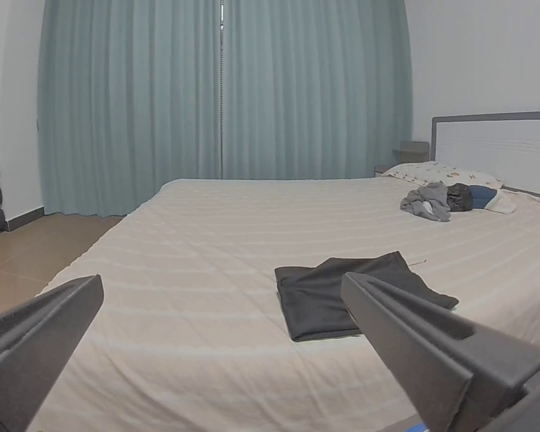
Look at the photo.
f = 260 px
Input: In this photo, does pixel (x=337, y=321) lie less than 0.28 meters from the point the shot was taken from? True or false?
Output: False.
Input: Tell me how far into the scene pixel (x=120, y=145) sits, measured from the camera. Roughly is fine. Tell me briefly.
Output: Roughly 1.8 meters from the viewpoint.
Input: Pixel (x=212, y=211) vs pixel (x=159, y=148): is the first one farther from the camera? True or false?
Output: False.
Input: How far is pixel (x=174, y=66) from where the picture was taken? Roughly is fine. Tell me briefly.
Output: Around 1.6 meters.
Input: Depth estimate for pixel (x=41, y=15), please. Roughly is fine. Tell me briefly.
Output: 1.2 meters from the camera.
